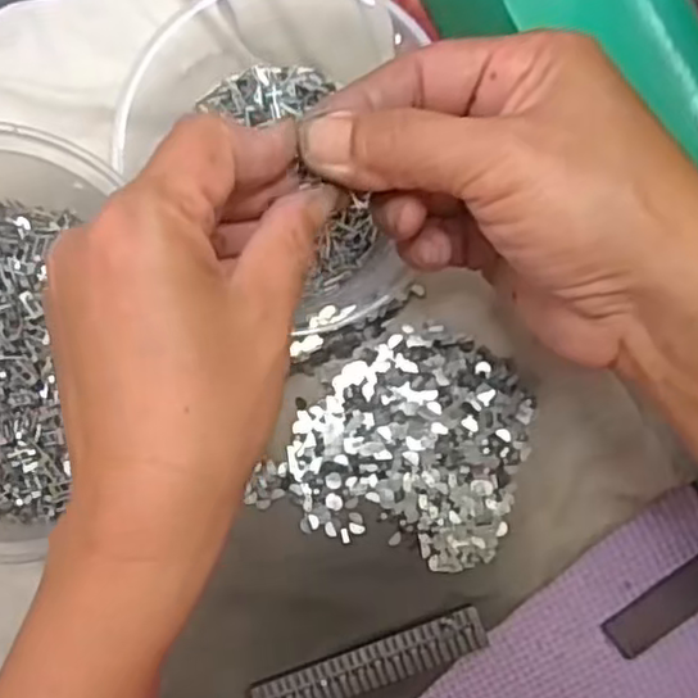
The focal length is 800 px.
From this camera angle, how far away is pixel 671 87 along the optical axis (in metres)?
0.32

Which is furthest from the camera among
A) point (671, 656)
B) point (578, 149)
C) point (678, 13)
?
point (671, 656)

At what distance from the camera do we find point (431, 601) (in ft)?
1.09

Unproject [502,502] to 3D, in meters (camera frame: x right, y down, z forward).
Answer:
(0.062, 0.066, 0.341)

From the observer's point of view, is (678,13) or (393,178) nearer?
(393,178)

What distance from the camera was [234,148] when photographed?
0.22 m

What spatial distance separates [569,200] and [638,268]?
0.083 ft

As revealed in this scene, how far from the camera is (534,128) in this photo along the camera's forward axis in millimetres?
234

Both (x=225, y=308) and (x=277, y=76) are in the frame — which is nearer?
(x=225, y=308)

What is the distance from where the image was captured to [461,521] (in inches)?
13.30

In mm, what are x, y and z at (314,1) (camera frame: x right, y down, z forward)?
(-17, -129, 345)

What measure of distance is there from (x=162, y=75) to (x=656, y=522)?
0.906 ft

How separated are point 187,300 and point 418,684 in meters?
0.22

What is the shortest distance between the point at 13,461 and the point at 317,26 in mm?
207

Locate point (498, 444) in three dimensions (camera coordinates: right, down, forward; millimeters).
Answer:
(60, 42, 342)

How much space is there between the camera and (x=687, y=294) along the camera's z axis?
230mm

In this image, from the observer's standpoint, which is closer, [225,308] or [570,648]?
[225,308]

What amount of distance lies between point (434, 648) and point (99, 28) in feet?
0.96

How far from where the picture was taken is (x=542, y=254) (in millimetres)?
234

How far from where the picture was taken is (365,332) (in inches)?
13.66

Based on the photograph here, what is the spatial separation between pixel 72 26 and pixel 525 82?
0.20 m

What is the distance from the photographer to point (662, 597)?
346 millimetres

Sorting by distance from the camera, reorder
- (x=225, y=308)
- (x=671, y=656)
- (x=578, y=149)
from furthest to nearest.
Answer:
(x=671, y=656) > (x=578, y=149) > (x=225, y=308)
